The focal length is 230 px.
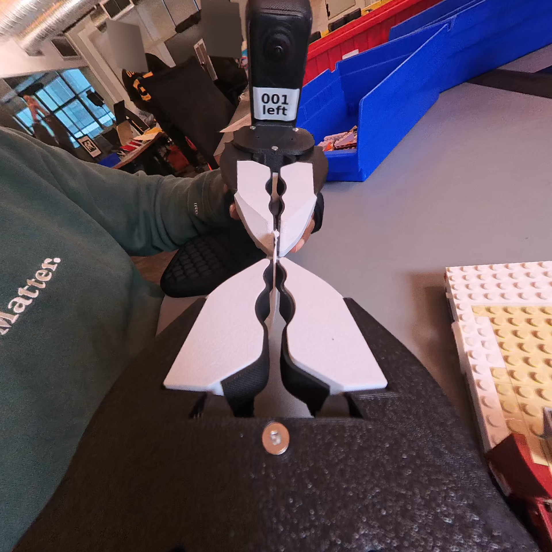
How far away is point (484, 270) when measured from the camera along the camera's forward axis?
0.16 m

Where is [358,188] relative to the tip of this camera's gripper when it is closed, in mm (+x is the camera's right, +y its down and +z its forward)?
(118, -117, 186)

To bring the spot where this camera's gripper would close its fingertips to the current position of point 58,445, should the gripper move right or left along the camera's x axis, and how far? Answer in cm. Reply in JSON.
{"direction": "left", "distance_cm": 16.1}

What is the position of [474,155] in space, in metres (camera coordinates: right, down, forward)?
(0.240, -0.145, 0.280)

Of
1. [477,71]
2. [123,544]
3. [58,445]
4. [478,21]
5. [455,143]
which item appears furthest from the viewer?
[477,71]

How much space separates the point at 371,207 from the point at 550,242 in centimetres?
15.6

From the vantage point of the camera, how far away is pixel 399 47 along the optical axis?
1.334 ft

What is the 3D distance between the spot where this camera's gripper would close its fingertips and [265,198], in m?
0.05

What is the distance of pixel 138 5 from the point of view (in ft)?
15.18

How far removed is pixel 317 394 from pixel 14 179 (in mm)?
354

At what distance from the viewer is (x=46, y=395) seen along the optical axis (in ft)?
0.58

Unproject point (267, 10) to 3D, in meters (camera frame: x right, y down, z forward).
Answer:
(-0.006, -0.168, 0.147)

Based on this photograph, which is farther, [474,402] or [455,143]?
[455,143]

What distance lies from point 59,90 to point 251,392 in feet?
24.83

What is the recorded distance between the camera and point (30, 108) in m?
3.67

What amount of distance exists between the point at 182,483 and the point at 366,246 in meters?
0.25

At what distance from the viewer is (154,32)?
4828mm

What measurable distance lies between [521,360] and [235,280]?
6.17 inches

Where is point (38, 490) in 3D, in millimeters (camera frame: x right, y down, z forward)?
(-162, 146, 158)

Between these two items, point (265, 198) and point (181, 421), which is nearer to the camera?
point (181, 421)

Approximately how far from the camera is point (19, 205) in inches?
9.11

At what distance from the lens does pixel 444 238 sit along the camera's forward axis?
8.58 inches

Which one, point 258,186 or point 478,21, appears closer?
point 258,186

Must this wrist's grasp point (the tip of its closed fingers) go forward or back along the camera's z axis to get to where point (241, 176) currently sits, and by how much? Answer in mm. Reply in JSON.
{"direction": "forward", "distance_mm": 35}

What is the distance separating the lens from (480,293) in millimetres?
151

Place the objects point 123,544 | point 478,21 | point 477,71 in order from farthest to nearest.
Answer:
point 477,71, point 478,21, point 123,544

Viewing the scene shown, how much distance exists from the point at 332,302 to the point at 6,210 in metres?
0.30
